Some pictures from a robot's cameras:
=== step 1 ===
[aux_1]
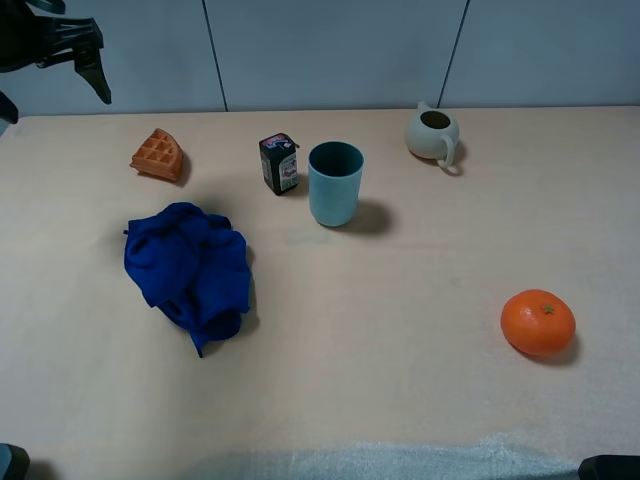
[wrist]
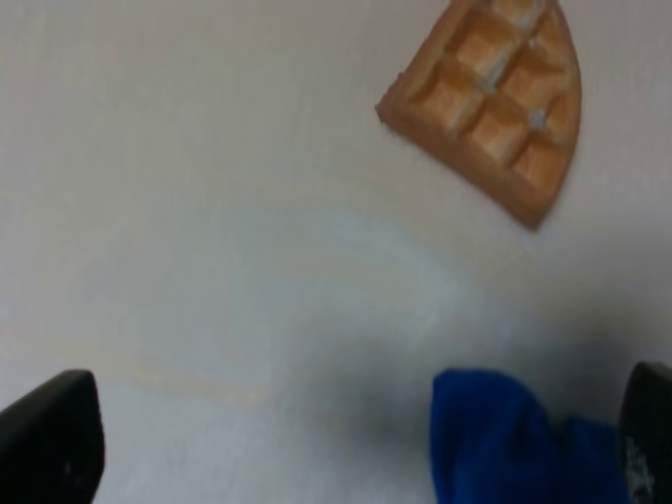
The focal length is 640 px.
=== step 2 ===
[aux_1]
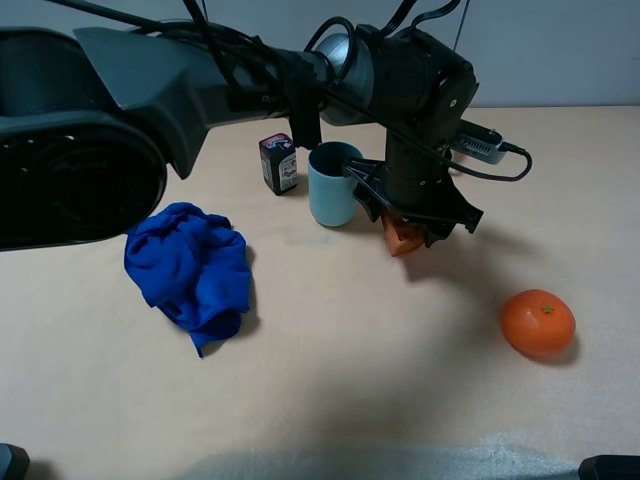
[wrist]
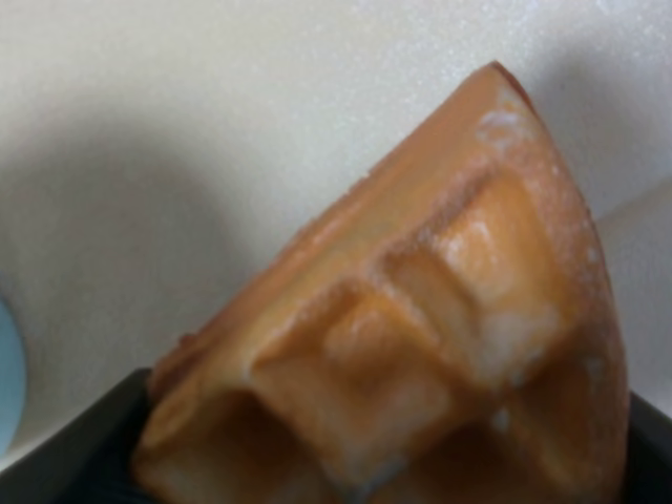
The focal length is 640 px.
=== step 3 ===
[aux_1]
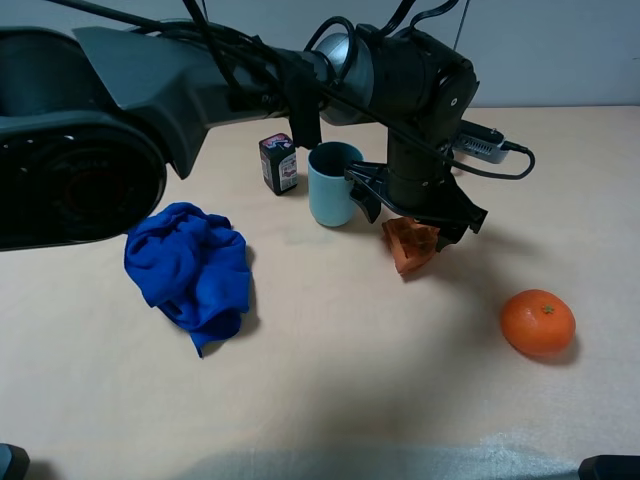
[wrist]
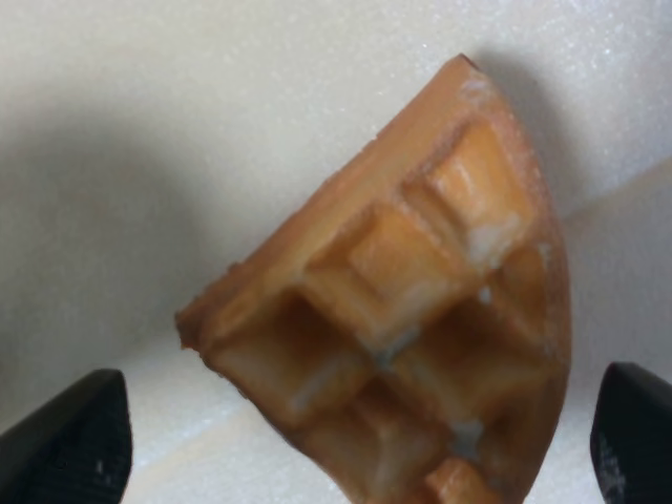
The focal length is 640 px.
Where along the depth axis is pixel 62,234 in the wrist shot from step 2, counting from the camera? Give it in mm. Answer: 153
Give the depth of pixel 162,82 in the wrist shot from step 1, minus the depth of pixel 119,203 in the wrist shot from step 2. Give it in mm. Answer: 133
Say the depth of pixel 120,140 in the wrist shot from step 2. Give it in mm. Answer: 149
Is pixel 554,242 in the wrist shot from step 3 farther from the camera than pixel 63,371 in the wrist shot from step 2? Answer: no
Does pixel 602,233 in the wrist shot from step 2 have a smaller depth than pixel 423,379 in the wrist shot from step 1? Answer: yes
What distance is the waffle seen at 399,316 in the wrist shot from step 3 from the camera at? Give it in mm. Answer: 127
